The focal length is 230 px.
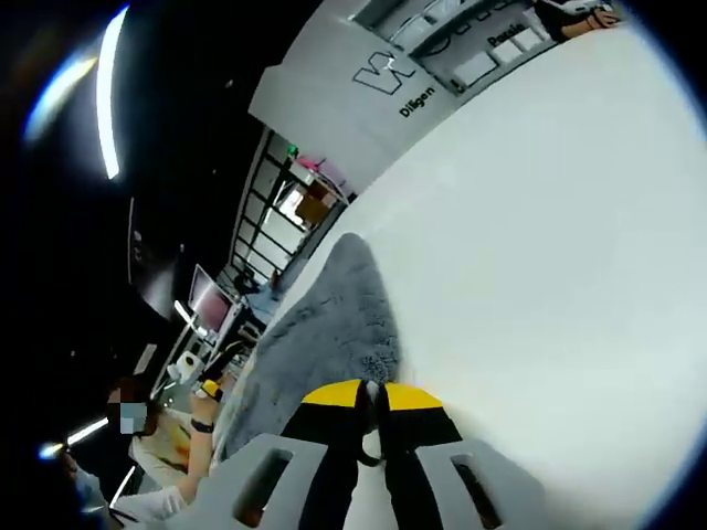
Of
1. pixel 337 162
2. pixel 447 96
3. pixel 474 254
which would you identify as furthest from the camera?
pixel 337 162

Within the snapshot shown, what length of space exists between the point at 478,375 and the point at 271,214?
16.384 ft

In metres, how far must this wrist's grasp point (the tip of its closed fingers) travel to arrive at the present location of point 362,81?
2.748

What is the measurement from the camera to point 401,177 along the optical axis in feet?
1.443

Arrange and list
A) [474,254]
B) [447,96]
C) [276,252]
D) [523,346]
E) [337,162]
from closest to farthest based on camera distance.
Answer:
[523,346] < [474,254] < [447,96] < [337,162] < [276,252]

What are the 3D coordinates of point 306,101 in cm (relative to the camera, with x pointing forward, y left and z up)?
(207.8, 70.2, 202.1)

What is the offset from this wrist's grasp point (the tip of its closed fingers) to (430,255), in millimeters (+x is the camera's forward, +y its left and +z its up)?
(30, -32, 69)

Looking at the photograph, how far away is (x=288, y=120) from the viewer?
225.3 cm

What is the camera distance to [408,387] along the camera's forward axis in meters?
0.095

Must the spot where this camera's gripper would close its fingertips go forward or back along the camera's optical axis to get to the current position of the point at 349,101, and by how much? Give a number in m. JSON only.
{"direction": "forward", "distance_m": 1.913}

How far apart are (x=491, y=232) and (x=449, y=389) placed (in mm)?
86

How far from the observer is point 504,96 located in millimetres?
251

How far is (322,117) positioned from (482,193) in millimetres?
2779

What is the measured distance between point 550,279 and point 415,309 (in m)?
0.077

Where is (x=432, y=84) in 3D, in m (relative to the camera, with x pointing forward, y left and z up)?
(1.718, -0.661, 1.951)

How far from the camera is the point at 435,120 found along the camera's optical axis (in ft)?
6.598

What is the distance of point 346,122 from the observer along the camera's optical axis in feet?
7.287

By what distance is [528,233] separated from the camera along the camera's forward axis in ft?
0.297

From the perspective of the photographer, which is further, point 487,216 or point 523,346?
point 487,216

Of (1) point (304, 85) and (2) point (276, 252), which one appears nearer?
(1) point (304, 85)

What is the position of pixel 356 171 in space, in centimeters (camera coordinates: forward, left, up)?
(260.5, 13.3, 124.9)

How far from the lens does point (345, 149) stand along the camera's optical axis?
7.998 feet

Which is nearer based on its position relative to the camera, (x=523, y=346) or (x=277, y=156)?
(x=523, y=346)

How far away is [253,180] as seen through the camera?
12.576ft

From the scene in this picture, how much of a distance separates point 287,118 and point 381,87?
3.832ft

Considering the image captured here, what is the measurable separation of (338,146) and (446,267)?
2.768 meters

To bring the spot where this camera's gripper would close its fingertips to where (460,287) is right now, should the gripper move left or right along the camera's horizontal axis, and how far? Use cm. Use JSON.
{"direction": "right", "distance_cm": 3.5}
